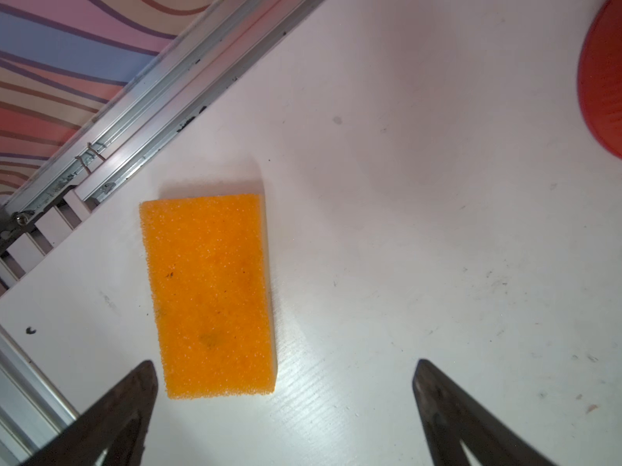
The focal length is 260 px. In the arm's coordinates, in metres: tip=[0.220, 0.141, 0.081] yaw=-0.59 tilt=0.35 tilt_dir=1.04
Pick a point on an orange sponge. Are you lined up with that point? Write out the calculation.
Orange sponge: at (210, 294)
Where the gripper would land: (284, 296)
Gap right in the image ~ -0.044 m
Gap up in the image ~ 0.008 m
Image right, in the arm's axes = (cos(yaw), sin(yaw)) = (cos(-0.59), sin(-0.59)) = (0.831, -0.556)
Image up, in the arm's axes = (-sin(yaw), cos(yaw)) = (0.556, 0.831)
Move = gap right * image right + gap up * image up = -0.044 * (0.831, -0.556) + 0.008 * (0.556, 0.831) = (-0.032, 0.031) m
Target = tip + move = (0.220, 0.141) + (-0.032, 0.031) = (0.188, 0.172) m
Length of the move = sqrt((-0.032)**2 + 0.031**2) = 0.045 m
Lined up (within 0.02 m)? 0.045 >= 0.02, so no
